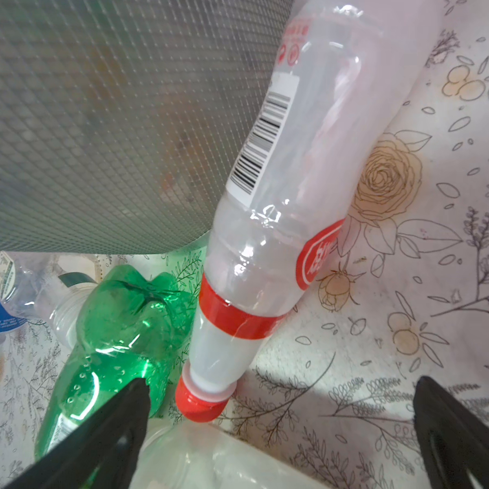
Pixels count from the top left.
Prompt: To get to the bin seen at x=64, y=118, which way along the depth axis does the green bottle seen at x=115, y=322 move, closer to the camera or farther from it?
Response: closer

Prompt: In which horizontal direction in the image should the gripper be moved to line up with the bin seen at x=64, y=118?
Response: left

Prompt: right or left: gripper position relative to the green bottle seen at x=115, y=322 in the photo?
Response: right

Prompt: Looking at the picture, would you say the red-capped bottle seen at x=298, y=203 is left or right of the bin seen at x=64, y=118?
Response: right

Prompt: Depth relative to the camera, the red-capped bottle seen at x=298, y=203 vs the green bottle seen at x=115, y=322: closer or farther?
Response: closer

